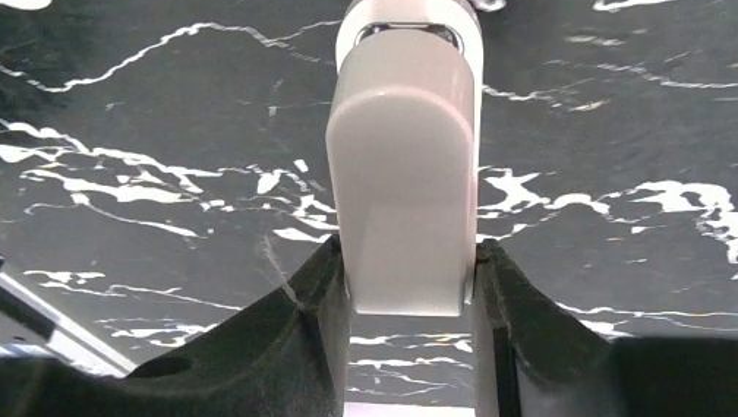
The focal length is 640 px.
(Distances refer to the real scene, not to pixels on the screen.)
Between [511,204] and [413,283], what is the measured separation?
0.263 ft

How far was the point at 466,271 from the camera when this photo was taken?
122 millimetres

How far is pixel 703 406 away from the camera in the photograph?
3.3 cm

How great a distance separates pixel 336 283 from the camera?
4.98 inches

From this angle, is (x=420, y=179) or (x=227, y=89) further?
(x=227, y=89)

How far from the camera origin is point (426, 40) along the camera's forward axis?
0.339 feet

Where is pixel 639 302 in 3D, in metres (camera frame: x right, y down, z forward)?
(0.108, 0.038, 0.246)

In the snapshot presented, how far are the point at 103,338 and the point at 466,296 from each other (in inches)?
11.57

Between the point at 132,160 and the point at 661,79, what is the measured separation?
0.15 m

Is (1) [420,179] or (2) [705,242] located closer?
(1) [420,179]

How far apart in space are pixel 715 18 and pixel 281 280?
0.19 metres

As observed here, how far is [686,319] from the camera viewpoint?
25.4 centimetres

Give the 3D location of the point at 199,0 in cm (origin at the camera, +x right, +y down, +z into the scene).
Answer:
(-3.7, -4.6, 14.3)

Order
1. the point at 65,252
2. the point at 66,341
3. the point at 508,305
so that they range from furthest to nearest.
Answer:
the point at 66,341, the point at 65,252, the point at 508,305

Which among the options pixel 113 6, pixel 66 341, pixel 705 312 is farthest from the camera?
pixel 66 341

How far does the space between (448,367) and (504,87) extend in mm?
222

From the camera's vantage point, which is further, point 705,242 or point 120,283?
point 120,283

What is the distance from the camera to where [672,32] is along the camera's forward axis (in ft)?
0.42

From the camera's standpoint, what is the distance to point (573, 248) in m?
0.21

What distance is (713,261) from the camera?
0.691ft

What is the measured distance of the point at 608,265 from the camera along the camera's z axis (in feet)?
0.73

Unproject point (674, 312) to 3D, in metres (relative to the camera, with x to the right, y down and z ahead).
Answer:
(0.125, 0.043, 0.249)

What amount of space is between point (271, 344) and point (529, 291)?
0.139 ft
